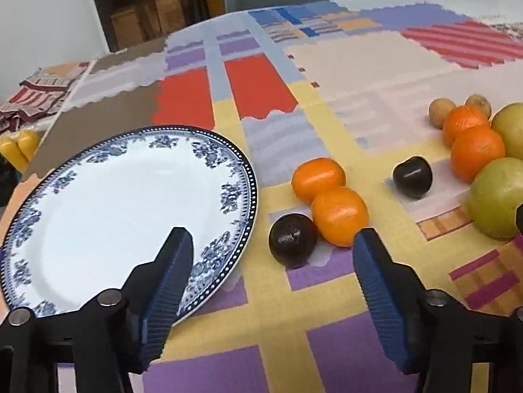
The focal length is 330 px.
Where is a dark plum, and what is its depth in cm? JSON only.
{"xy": [293, 239], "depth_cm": 17.6}
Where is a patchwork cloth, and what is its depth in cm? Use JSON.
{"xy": [277, 349], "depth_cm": 14.4}
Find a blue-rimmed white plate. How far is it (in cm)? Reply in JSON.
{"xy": [115, 204], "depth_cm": 24.0}
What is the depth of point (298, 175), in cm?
21.1
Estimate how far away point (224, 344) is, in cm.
14.9
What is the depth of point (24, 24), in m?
1.235
